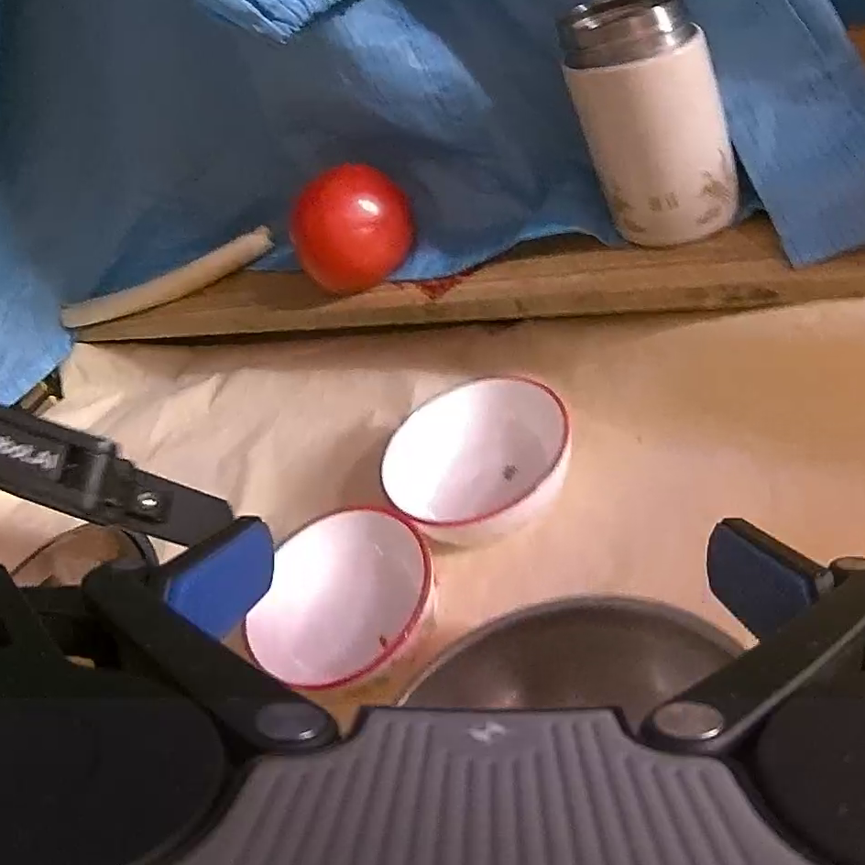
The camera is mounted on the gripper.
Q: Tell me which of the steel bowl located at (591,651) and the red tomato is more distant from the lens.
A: the red tomato
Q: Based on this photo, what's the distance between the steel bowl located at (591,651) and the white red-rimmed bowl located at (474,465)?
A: 145 mm
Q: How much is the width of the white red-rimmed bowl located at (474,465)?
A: 86 mm
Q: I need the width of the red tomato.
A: 66 mm
